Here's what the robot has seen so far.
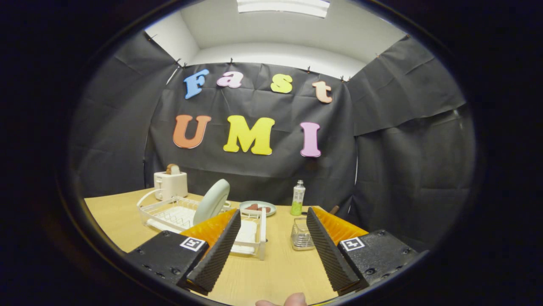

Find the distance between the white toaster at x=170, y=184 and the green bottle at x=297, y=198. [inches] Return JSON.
{"estimate_in": 25.8}
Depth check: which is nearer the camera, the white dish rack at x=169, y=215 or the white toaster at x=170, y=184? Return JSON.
{"estimate": "white dish rack"}
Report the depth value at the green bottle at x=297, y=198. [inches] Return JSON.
{"estimate_in": 25.7}
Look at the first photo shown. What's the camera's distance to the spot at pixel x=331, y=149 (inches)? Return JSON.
{"estimate_in": 39.8}
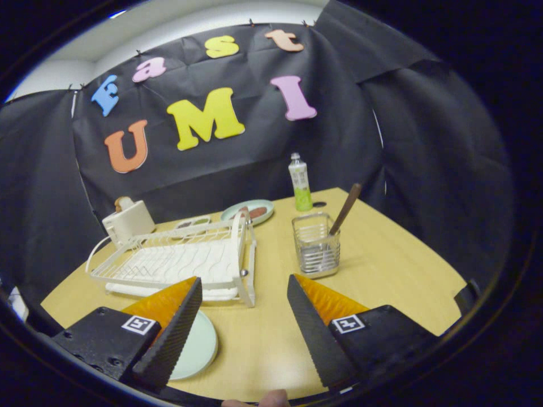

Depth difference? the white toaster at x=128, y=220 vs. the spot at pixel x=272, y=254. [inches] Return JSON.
{"estimate_in": 5.5}
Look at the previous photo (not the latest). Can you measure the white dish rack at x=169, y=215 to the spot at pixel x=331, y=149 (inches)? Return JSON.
{"estimate_in": 44.4}
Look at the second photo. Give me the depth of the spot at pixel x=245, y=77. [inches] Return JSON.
{"estimate_in": 27.8}
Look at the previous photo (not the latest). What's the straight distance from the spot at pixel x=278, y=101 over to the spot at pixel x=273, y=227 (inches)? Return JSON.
{"estimate_in": 39.1}
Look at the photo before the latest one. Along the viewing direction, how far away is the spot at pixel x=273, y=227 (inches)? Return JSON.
{"estimate_in": 18.0}
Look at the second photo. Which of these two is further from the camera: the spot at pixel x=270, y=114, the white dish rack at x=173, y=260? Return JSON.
{"estimate": "spot at pixel x=270, y=114"}
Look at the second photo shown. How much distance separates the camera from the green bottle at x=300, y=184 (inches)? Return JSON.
{"estimate_in": 23.3}
